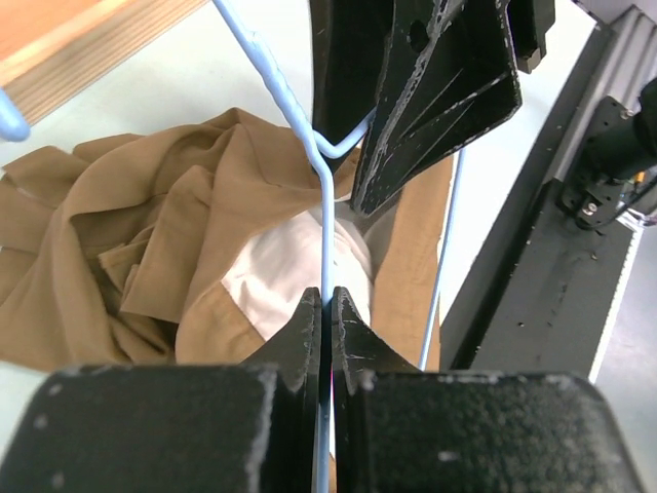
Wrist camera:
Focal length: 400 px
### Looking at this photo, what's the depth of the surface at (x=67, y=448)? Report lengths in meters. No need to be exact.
It's roughly 0.03 m from the lens.

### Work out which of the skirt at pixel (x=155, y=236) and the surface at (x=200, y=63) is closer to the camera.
The skirt at pixel (x=155, y=236), it seems.

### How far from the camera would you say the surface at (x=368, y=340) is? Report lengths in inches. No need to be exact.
4 in or so.

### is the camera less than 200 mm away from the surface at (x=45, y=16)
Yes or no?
No.

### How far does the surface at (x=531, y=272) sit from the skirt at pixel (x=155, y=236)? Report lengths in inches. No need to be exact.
Estimated: 14 in.

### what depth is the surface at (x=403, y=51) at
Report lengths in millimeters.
Maybe 132 mm.

